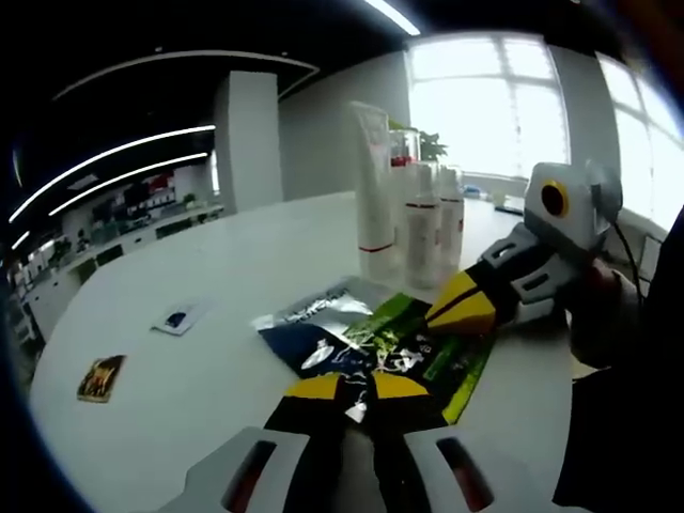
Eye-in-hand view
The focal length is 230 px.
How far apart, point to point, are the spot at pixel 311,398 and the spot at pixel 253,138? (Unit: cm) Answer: I get 316.5 cm.
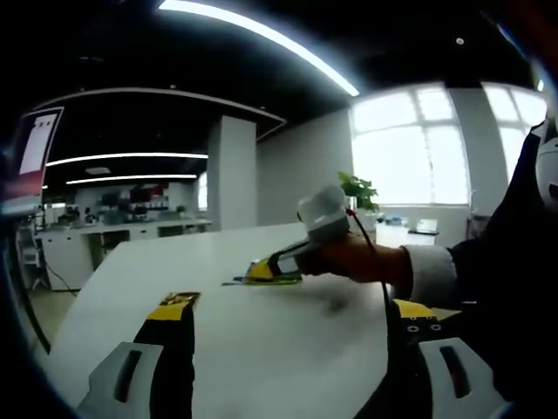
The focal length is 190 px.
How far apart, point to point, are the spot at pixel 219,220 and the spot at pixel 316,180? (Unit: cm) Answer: I get 177.0 cm.
